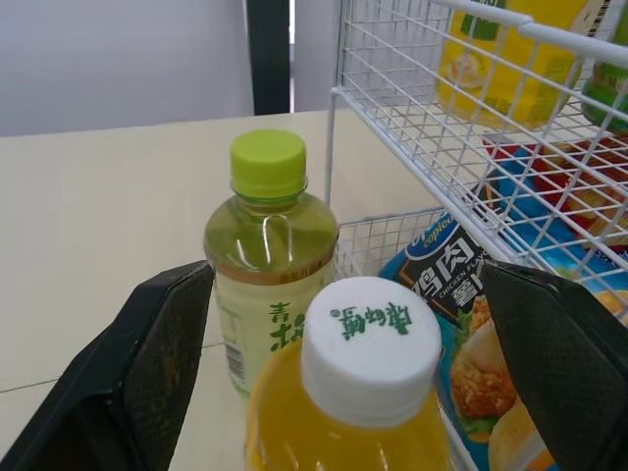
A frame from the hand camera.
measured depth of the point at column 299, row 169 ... 149mm
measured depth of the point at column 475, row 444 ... 179mm
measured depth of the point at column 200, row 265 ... 96mm
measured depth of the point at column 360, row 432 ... 82mm
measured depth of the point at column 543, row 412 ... 76mm
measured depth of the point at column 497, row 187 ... 222mm
